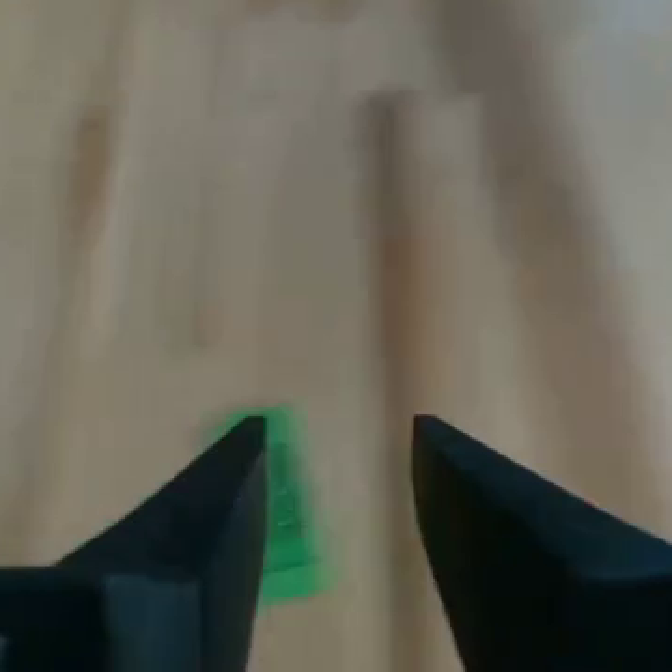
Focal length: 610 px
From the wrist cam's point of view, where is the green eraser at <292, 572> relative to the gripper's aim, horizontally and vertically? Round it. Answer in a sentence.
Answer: Shift 1 cm to the left and 6 cm down.
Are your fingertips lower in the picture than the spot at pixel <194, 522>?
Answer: No.
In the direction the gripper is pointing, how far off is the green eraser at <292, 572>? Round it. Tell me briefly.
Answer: Close to 3 cm.
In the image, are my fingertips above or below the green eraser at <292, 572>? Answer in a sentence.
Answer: In the image, the fingertips are above the green eraser at <292, 572>.
